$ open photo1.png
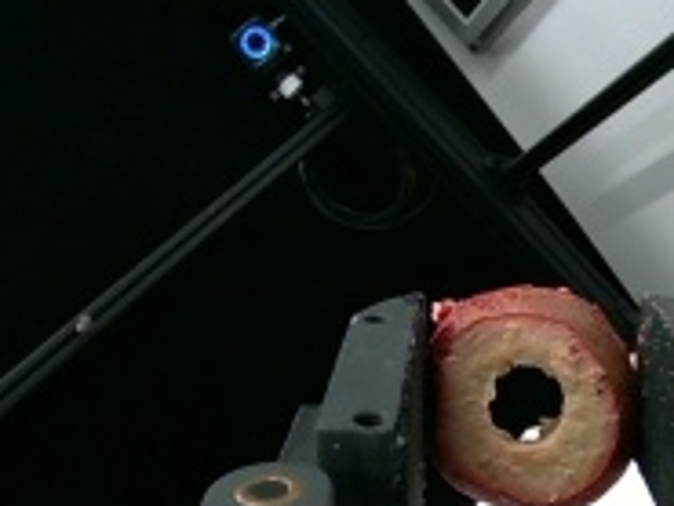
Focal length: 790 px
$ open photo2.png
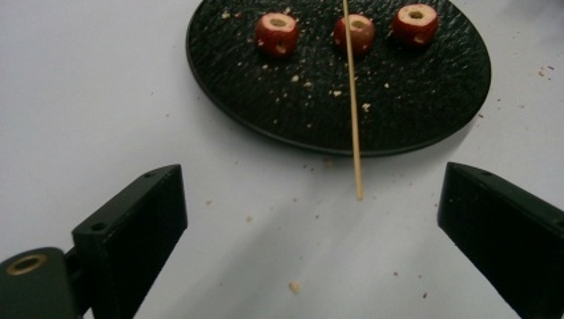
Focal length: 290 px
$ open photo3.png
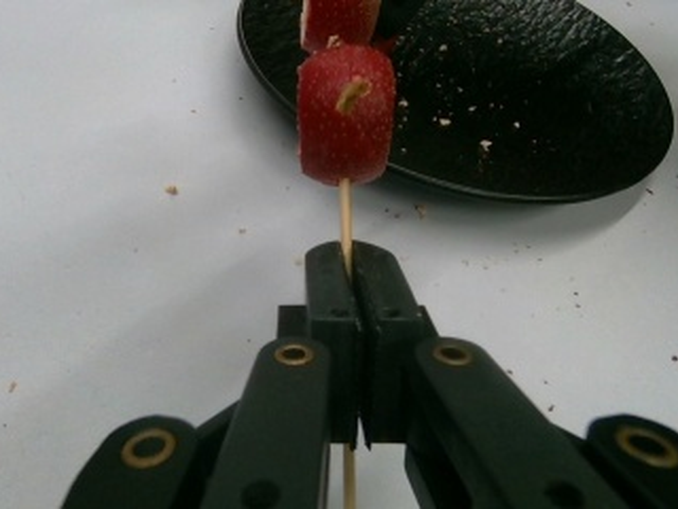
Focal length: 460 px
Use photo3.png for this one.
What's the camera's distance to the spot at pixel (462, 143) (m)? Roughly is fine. 0.2
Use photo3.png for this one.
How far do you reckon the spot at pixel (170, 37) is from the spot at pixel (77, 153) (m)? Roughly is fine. 0.1
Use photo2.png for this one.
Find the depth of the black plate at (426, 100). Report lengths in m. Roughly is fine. 0.2
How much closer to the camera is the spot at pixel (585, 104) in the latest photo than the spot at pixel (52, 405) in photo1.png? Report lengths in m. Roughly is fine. 1.0
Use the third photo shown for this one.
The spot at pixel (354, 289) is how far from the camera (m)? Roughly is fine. 0.1
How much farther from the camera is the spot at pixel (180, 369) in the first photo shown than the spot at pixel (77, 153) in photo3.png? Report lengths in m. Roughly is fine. 1.2
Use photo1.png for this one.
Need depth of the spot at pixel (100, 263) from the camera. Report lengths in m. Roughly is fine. 1.3
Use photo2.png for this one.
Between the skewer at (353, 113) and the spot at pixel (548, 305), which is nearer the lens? spot at pixel (548, 305)
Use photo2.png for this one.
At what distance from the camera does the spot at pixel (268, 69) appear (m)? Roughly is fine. 0.2
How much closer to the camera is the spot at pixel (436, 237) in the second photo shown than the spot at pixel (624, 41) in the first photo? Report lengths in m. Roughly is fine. 1.3
